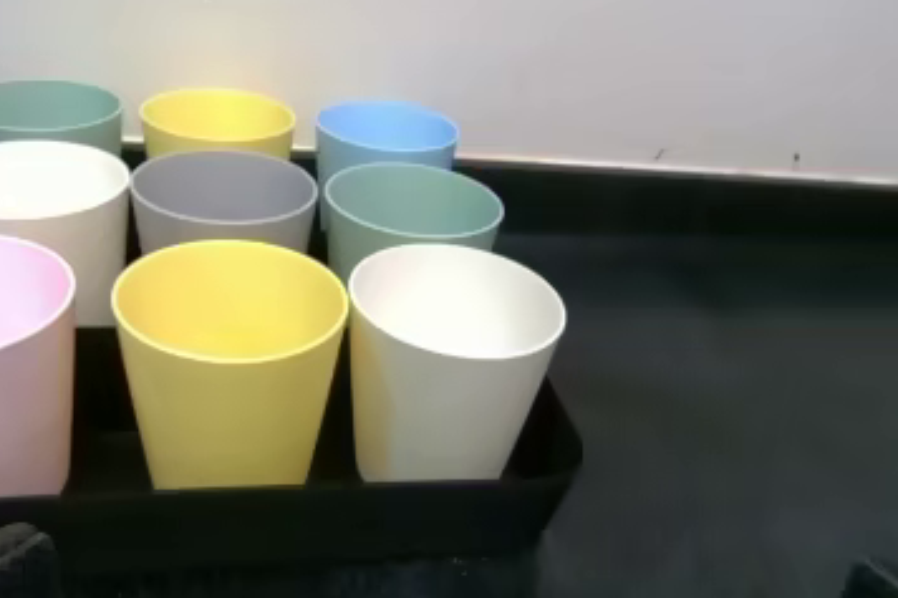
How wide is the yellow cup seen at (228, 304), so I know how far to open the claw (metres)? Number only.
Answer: 0.061
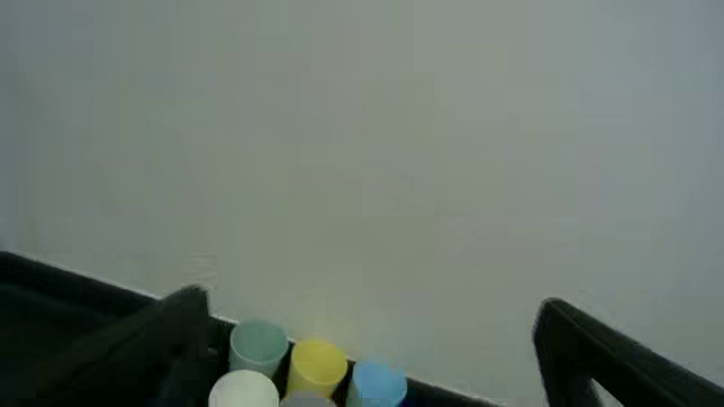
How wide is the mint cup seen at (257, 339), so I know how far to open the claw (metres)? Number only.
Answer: 0.074
